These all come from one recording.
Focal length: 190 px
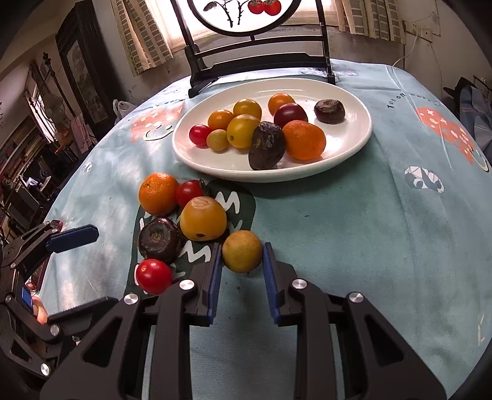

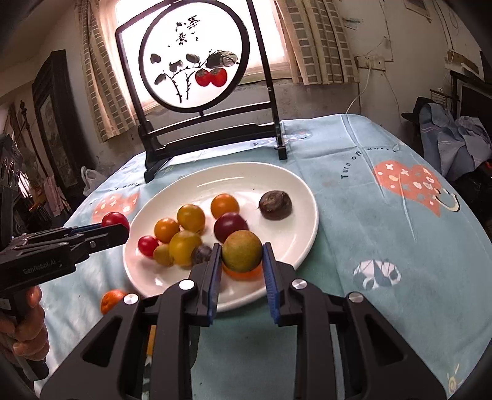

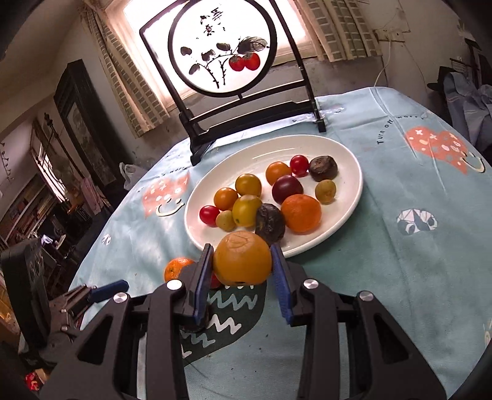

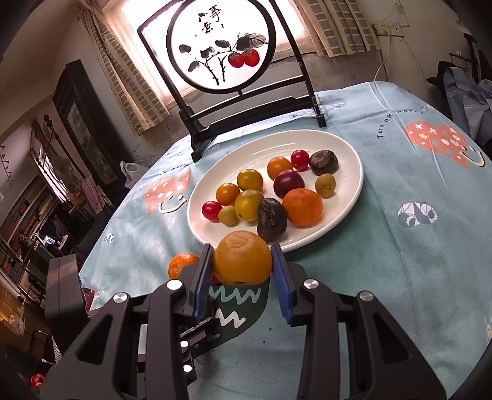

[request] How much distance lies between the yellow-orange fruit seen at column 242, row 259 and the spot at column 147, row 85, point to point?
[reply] 1295 mm
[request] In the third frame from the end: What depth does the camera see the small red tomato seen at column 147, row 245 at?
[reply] 212 mm
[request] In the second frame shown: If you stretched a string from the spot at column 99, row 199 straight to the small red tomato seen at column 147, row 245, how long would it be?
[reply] 342 mm
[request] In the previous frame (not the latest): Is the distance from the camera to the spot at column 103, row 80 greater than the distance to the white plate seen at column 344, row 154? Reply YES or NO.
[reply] YES
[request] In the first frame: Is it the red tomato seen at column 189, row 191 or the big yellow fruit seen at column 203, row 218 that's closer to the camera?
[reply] the big yellow fruit
